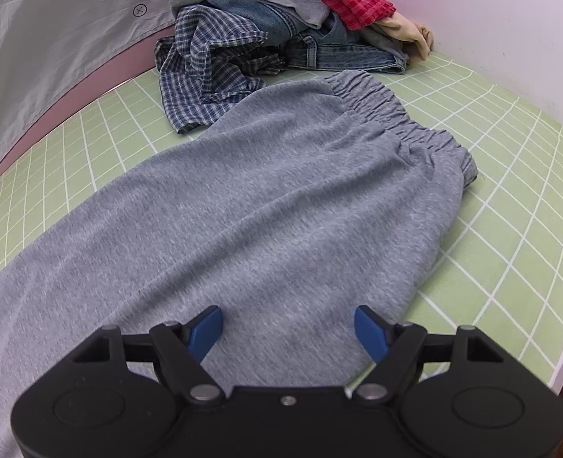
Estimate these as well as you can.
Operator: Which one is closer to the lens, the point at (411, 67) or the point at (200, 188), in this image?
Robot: the point at (200, 188)
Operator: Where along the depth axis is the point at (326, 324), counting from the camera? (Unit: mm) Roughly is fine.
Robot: 152 millimeters
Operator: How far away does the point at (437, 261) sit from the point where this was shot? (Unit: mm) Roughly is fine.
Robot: 179 millimeters
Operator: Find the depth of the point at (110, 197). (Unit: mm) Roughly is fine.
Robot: 221 millimeters
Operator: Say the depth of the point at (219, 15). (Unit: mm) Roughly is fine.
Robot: 259 millimeters
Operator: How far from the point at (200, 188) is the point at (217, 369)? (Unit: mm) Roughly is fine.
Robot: 144 millimeters
